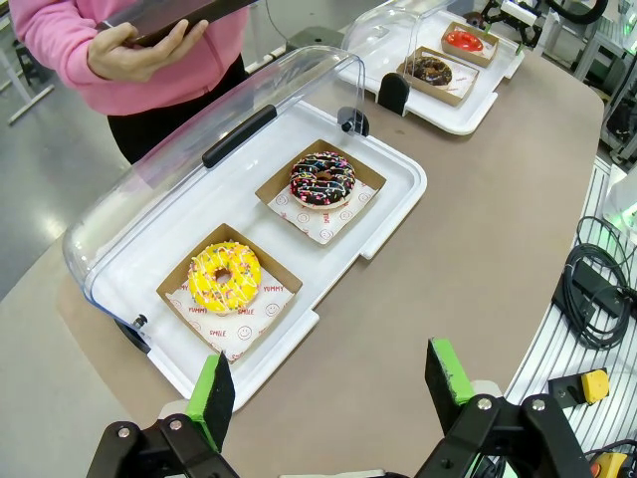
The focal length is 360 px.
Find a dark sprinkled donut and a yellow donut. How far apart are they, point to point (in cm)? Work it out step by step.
Dark sprinkled donut: at (321, 178), depth: about 49.7 cm
Yellow donut: at (233, 259), depth: about 44.3 cm
Difference across the image: about 15.7 cm
Depth difference = 49.7 - 44.3 = 5.4 cm
Total distance = sqrt(difference across the image^2 + depth difference^2) = sqrt(15.7^2 + 5.4^2) = 16.6 cm
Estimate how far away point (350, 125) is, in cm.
53.5
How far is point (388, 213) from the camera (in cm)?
50.8
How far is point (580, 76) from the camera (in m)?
1.688
